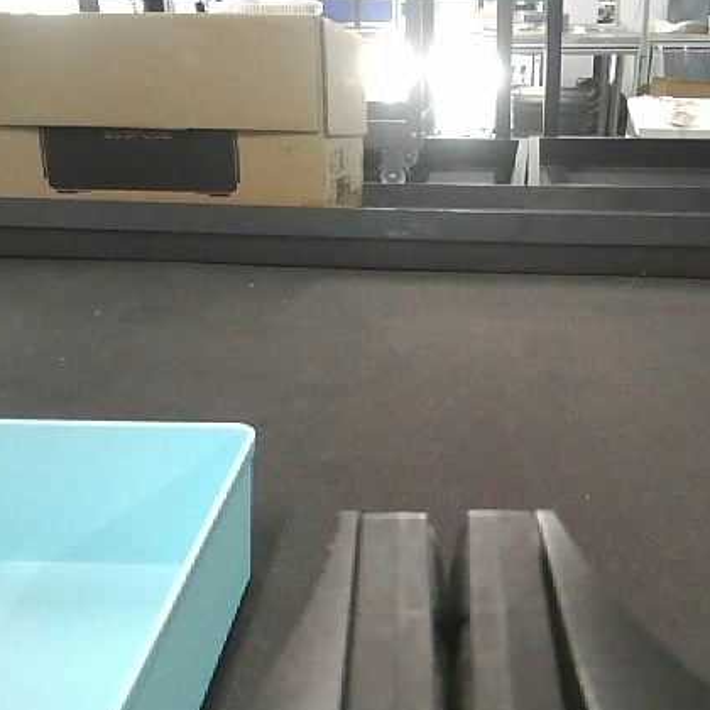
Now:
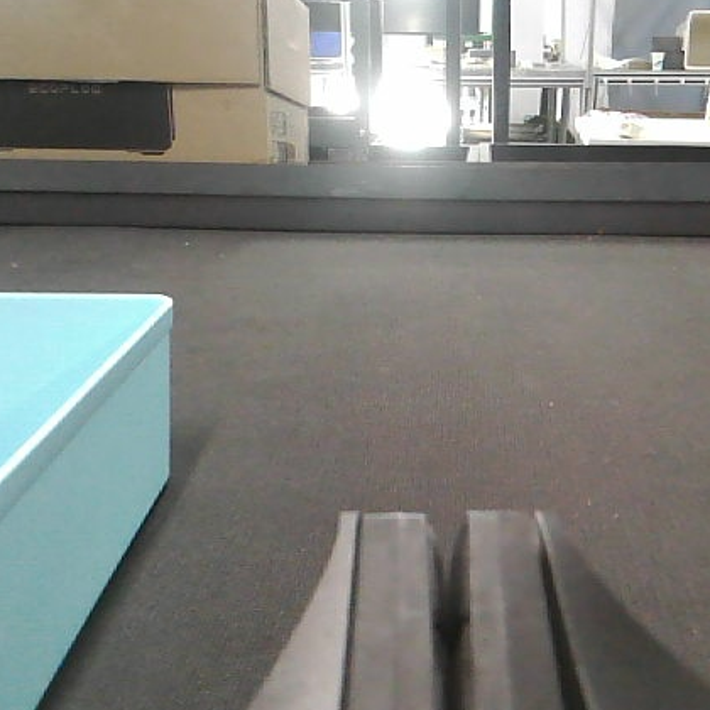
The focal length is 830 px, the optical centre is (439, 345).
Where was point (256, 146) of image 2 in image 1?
[315, 188]
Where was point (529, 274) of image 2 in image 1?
[573, 328]
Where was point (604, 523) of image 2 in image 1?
hidden
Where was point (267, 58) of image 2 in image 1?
[327, 105]
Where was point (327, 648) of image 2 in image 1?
on the gripper
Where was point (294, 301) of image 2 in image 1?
[353, 361]
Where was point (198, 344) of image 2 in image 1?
[268, 415]
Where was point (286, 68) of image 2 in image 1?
[343, 106]
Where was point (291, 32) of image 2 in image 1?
[348, 70]
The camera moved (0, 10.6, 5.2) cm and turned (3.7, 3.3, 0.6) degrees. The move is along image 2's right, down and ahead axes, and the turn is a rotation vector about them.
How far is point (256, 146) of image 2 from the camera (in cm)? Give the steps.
Same point in image 1: (315, 188)
Lens distortion: small
Corrected for the turn = (315, 188) rotated by (-3.7, -3.3, -0.6) degrees = (266, 243)
Disparity in y = 243 − 146 = 97 px
Pixels from centre = 243 − 345 = -102 px
Depth = (focal length × move down − pixels from centre × move ahead) ÷ disparity = (830 × 10.6 − (-102) × 5.2) ÷ 97 = (8798 − (-530.4)) ÷ 97 = 9328.4 ÷ 97 = 96.2 cm
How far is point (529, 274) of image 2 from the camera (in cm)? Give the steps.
Same point in image 1: (573, 328)
Lens distortion: small
Corrected for the turn = (573, 328) rotated by (-3.7, -3.3, -0.6) degrees = (525, 380)
Disparity in y = 380 − 274 = 106 px
Pixels from centre = 380 − 345 = 35 px
Depth = (focal length × move down − pixels from centre × move ahead) ÷ disparity = (830 × 10.6 − 35 × 5.2) ÷ 106 = (8798 − 182) ÷ 106 = 8616 ÷ 106 = 81.3 cm
